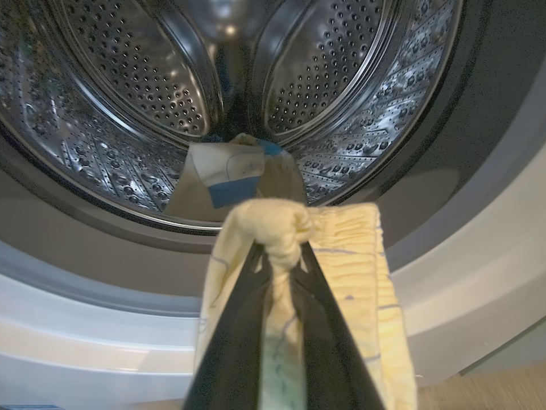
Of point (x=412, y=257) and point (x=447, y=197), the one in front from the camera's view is point (x=447, y=197).
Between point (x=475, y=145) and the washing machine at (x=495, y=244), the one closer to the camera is point (x=475, y=145).
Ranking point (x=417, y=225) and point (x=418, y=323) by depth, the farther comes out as point (x=418, y=323).
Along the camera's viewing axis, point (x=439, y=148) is 15 centimetres out.
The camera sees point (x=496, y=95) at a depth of 12 centimetres.
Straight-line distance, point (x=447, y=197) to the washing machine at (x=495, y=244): 7 centimetres.
